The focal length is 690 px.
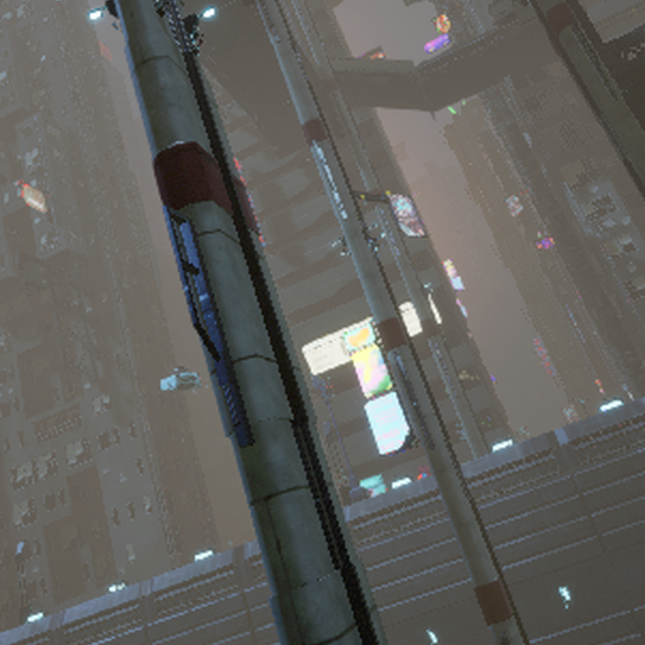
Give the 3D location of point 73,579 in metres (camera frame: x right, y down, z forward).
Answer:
(-20.24, 20.30, 59.24)

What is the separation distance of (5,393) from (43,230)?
14936mm

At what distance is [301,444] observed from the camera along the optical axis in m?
10.3

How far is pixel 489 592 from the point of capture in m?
22.7

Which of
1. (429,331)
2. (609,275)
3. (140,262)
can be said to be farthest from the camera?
(140,262)

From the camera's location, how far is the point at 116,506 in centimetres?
5751

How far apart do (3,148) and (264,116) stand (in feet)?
108

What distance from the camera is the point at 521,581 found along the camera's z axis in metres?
34.4

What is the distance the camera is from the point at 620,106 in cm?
2397

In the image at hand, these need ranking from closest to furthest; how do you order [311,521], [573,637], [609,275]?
[311,521] < [573,637] < [609,275]

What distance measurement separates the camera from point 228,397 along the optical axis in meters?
9.29

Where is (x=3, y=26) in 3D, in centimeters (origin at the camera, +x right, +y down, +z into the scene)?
(-3424, -3187, 6966)

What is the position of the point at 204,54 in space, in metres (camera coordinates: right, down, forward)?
(-7.31, -16.67, 40.40)

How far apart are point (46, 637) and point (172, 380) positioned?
640 inches

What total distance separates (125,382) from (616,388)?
146 ft

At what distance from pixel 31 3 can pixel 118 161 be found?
790 inches

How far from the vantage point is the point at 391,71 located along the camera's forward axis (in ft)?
152

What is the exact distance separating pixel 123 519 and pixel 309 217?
2817cm

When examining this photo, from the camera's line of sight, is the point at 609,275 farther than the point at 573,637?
Yes

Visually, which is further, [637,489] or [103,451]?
[103,451]

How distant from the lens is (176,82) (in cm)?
1103

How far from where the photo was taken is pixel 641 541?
33.1 meters
